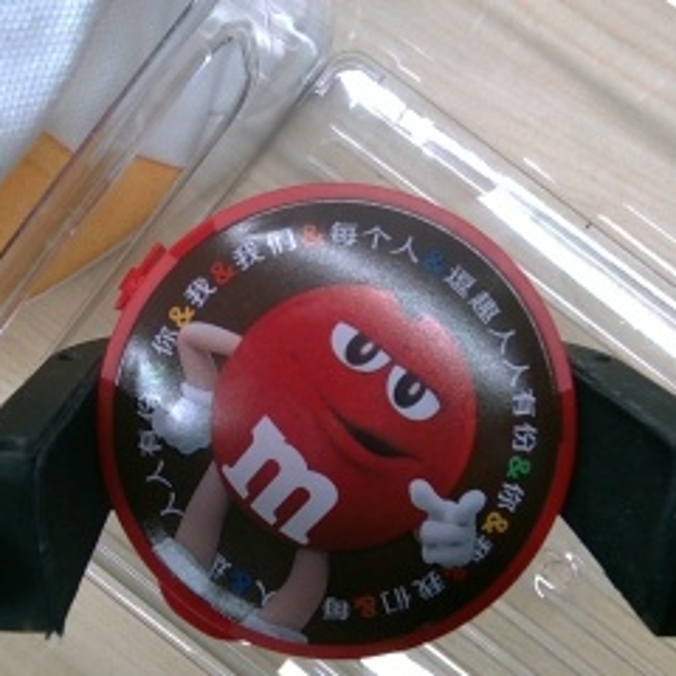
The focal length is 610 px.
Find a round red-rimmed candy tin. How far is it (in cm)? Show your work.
Location: (339, 415)
Edge pixels: (102, 419), (573, 419)
Size in the image = 573 - 102 = 471 px
Real size ≈ 5.7 cm
Distance from the camera = focal length × real size / size in the image = 610 × 5.7 / 471 = 7.4 cm
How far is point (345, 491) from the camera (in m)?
0.073
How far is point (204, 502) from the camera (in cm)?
7.4
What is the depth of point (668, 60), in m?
0.158
